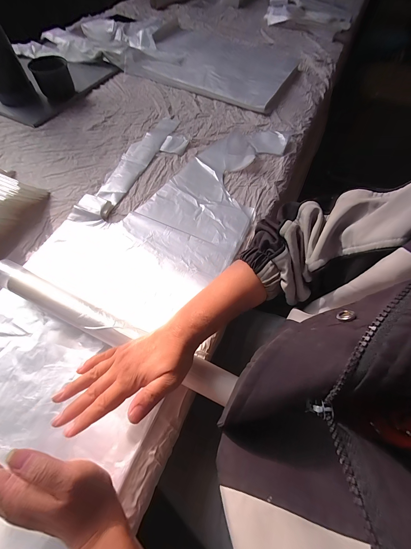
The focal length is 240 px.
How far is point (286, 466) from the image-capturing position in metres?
0.168

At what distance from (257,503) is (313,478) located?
0.039 m

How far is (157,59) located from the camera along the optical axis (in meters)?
0.731

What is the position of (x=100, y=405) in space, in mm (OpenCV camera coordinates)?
(-101, 127, 234)

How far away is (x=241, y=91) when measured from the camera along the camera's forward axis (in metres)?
0.679

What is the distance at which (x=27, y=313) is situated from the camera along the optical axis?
0.364 meters

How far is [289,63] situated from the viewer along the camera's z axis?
2.554 feet

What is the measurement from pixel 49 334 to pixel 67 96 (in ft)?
2.166

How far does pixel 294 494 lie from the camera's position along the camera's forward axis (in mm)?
153

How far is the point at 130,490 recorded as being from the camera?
278 millimetres

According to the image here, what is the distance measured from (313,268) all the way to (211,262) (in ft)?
0.634

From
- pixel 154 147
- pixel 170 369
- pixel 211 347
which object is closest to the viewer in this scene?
pixel 170 369

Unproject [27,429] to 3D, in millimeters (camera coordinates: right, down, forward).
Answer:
(-217, 188, 294)

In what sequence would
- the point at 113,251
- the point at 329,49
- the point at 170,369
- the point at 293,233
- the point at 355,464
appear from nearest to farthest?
1. the point at 355,464
2. the point at 170,369
3. the point at 293,233
4. the point at 113,251
5. the point at 329,49

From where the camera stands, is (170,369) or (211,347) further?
(211,347)

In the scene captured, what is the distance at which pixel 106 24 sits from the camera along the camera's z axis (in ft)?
2.565

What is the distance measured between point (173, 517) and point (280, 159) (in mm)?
713

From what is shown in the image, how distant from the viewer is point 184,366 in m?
0.260

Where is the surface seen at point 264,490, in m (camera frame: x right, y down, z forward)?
(0.039, 0.142, 0.160)

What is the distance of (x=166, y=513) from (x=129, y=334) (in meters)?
0.309

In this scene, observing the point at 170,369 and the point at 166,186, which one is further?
the point at 166,186

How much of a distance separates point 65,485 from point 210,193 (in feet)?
1.546
